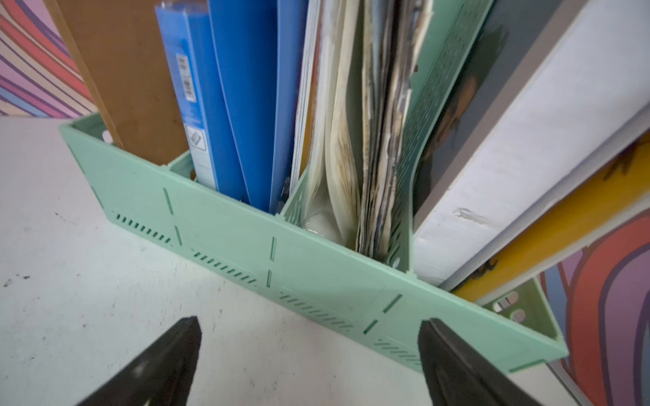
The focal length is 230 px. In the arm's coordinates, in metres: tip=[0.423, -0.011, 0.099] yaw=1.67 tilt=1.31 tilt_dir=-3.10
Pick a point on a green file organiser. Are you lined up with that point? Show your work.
Green file organiser: at (281, 268)
Where the gripper would land if it went straight down: (288, 387)
Offset right in the picture ~ -0.017 m
Offset up in the picture ~ 0.052 m
Picture right, in the arm's axes = (cos(yaw), sin(yaw)) = (cos(1.67), sin(1.67)) = (-0.099, 0.995)
Picture up, in the arm's axes = (-sin(yaw), cos(yaw)) = (-0.995, -0.099)
Move = offset right * picture right + offset up * picture up = -0.017 * (-0.099, 0.995) + 0.052 * (-0.995, -0.099) = (-0.050, -0.022) m
New position = tip + move = (0.423, -0.011) + (-0.050, -0.022) = (0.373, -0.033) m
Length of the move = sqrt((-0.050)**2 + (-0.022)**2) = 0.055 m
Lined up (within 0.02 m)? 0.055 >= 0.02, so no
